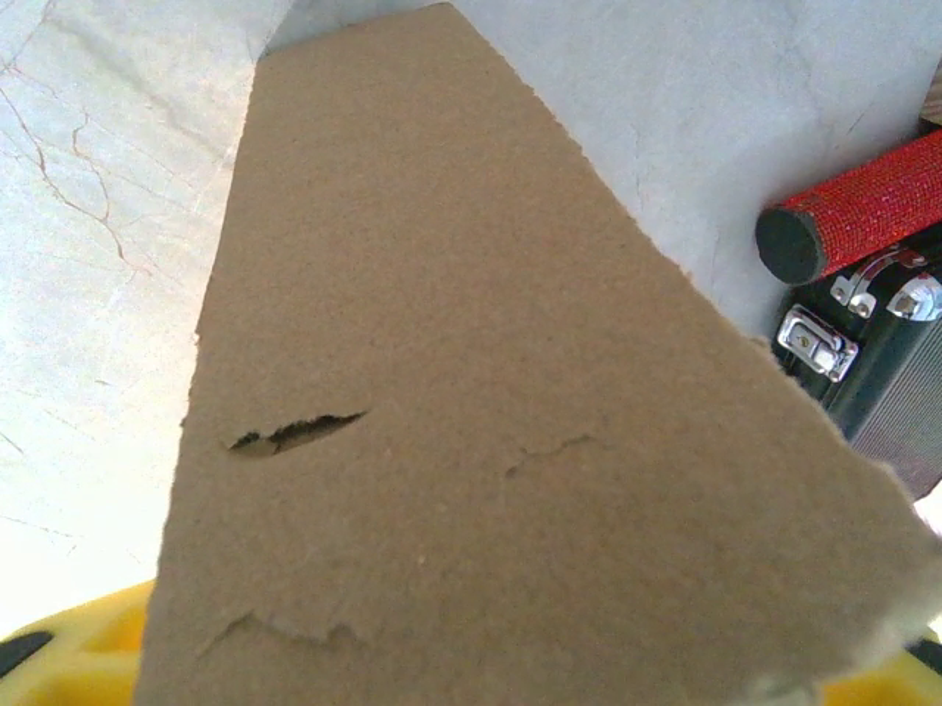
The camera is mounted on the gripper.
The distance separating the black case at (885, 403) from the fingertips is 12.0 inches.
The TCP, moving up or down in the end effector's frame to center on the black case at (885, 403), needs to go 3.3 inches down.
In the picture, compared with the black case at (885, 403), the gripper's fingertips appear lower.
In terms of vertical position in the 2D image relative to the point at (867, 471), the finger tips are further down.
